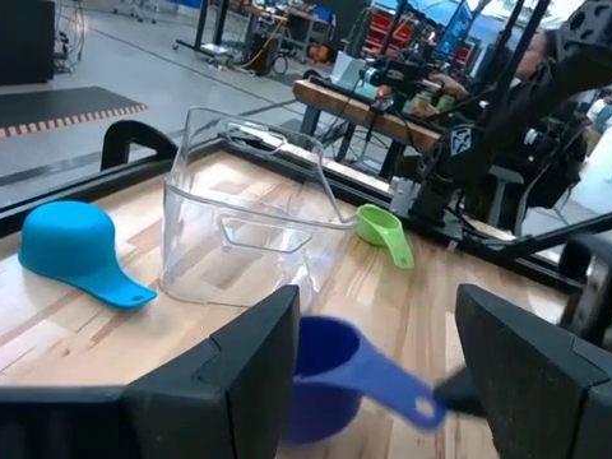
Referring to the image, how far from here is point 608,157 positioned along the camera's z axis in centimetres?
370.6

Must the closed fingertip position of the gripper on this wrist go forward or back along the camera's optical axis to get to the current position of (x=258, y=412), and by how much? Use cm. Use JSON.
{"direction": "back", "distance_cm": 3.7}

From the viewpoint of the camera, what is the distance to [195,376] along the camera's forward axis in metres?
0.061

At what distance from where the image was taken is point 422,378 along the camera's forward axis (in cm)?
37.4

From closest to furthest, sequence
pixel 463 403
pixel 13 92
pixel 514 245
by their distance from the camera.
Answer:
pixel 463 403, pixel 514 245, pixel 13 92

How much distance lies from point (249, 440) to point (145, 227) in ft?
1.403

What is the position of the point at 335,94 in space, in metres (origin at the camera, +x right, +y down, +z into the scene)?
(0.128, -0.559, 1.719)

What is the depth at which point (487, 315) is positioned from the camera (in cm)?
8.4

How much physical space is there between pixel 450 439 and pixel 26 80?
369.8cm

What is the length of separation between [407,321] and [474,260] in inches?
10.43

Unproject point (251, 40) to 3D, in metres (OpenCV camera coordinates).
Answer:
(-0.708, -2.519, 5.592)

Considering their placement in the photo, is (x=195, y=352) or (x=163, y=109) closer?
(x=195, y=352)

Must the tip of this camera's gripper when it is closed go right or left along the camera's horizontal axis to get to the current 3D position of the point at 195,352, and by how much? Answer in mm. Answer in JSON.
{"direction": "left", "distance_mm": 39}

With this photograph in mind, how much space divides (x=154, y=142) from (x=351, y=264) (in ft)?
1.037

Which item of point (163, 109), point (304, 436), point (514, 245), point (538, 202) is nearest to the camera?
point (304, 436)

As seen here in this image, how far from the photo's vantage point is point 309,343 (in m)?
0.278

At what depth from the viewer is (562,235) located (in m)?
0.603

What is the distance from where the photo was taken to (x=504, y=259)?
64.8cm

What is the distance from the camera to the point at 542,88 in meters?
0.443

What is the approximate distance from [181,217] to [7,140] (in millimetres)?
2548

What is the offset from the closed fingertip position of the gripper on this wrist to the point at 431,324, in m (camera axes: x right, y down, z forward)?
(0.122, 0.088, 0.347)

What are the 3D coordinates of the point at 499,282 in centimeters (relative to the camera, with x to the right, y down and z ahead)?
(29.3, 8.1, 60.1)

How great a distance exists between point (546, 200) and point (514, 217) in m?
0.184

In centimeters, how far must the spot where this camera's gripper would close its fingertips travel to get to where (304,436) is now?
18.5

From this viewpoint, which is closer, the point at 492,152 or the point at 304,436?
the point at 304,436

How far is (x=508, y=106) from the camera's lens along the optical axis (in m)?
0.497

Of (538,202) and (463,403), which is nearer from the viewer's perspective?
(463,403)
